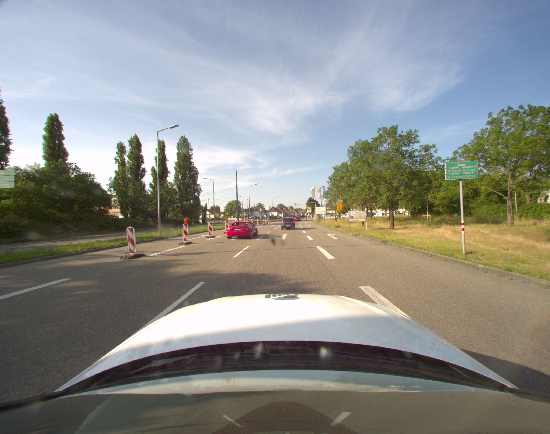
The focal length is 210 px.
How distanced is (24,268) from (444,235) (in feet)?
64.9

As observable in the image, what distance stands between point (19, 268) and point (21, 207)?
30.7 m

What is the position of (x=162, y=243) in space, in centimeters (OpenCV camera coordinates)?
(-703, 168, 1244)

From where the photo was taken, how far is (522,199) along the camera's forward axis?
86.1 feet

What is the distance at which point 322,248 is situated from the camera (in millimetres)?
9738

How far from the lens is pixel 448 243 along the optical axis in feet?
32.3

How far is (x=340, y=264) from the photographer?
21.0ft

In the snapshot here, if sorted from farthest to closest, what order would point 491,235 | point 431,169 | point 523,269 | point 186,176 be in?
1. point 186,176
2. point 431,169
3. point 491,235
4. point 523,269

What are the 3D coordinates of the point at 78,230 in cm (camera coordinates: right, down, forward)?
(-2774, 198, 2844)

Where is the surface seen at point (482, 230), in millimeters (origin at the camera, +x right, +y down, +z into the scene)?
(12099, 849, 12242)

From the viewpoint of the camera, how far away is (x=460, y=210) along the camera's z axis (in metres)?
36.1

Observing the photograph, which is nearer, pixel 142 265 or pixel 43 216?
pixel 142 265

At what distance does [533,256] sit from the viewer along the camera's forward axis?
6.56m

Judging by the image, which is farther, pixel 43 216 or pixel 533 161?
pixel 43 216

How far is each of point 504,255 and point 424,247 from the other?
248 centimetres

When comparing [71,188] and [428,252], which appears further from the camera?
[71,188]

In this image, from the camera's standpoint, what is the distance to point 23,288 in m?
4.71

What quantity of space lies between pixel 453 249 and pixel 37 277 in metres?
13.7

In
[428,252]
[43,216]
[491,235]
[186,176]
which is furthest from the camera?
[186,176]

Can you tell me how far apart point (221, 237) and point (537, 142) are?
20.9 metres

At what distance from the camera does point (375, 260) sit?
7093 mm

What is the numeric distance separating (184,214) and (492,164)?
240 feet

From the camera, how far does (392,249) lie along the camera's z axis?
30.5ft
